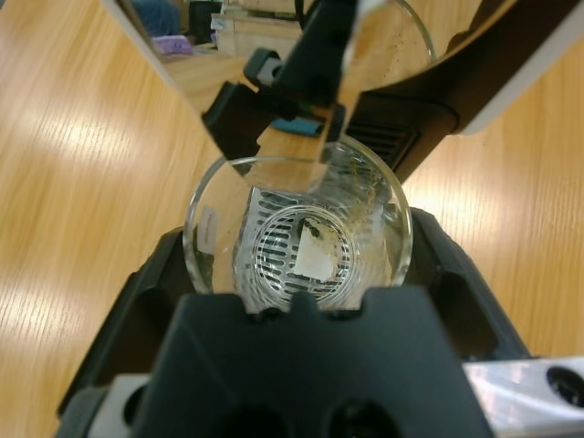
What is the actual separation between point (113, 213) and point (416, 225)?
21.8 cm

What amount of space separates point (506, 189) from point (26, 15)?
463mm

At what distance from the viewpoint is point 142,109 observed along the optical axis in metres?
0.222

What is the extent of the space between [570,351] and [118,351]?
252 millimetres

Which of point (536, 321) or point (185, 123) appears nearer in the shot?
point (536, 321)

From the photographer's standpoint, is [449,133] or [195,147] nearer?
[449,133]

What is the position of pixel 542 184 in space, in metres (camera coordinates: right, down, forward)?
(0.175, -0.037, 0.191)

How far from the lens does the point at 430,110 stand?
0.241 feet

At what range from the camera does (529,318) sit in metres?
0.178

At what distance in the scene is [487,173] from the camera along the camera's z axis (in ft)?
0.639

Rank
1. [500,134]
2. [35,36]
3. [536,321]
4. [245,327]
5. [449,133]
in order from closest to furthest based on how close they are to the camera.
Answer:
[245,327]
[449,133]
[536,321]
[500,134]
[35,36]

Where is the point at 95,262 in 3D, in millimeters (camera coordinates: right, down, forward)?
(-153, 19, 205)

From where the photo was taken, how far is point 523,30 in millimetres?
47

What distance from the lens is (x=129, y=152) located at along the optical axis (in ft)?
0.713

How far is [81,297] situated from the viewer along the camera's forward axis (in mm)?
201

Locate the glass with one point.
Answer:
[211,238]

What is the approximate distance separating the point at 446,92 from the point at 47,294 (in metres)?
0.277

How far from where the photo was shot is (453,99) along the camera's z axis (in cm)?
6.8
